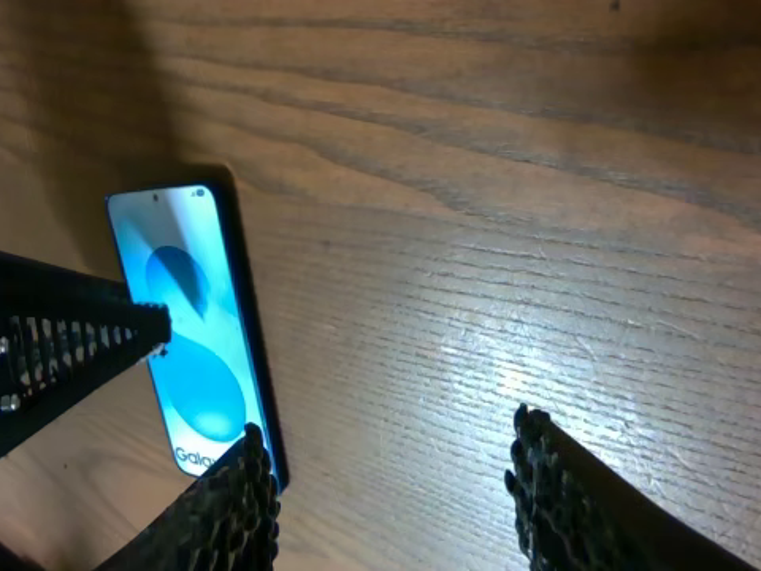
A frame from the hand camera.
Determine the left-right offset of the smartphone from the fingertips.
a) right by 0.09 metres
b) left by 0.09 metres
b
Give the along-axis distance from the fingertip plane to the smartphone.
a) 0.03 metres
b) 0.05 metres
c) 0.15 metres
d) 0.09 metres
c
